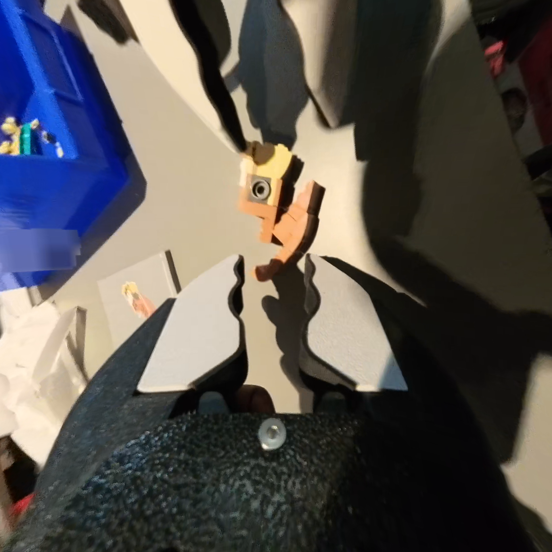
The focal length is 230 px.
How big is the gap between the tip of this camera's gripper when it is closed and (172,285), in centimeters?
12.0

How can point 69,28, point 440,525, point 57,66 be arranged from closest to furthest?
point 440,525 < point 57,66 < point 69,28

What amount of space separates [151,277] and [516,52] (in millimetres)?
292

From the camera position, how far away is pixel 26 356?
0.313 m

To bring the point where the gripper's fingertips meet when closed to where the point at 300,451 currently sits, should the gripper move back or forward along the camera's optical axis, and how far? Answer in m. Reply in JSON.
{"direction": "back", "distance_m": 0.096}

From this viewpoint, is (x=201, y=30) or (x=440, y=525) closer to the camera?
(x=440, y=525)

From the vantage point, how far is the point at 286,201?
15.9cm

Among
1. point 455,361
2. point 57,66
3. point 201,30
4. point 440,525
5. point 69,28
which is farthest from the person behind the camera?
point 69,28

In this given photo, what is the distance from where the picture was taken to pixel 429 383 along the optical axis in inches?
2.48

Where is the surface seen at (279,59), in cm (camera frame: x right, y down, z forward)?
(0.2, -13.9, 14.9)

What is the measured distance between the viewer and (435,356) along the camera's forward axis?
0.132m

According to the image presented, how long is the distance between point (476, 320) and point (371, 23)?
168 mm

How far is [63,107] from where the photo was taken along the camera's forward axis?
0.603ft

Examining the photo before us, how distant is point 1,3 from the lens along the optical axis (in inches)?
8.20

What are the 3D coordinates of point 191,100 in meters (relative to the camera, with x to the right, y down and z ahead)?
(-0.039, -0.080, 0.106)

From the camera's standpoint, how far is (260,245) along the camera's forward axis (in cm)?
17.4

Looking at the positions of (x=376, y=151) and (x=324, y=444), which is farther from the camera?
(x=376, y=151)

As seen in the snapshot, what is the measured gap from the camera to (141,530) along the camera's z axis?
37 mm

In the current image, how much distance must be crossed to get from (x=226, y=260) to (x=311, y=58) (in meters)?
0.086

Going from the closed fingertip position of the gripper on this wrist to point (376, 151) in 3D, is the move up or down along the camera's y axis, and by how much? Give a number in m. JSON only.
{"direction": "up", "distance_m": 0.060}

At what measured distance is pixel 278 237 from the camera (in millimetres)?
148

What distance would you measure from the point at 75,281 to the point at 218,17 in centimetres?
32.6

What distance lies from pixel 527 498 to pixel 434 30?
0.801 ft

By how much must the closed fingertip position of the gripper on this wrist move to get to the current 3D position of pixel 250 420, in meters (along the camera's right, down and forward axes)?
(-0.005, 0.043, -0.092)

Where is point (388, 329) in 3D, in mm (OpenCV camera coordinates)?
(38, 18, 79)

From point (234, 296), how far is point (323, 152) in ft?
0.358
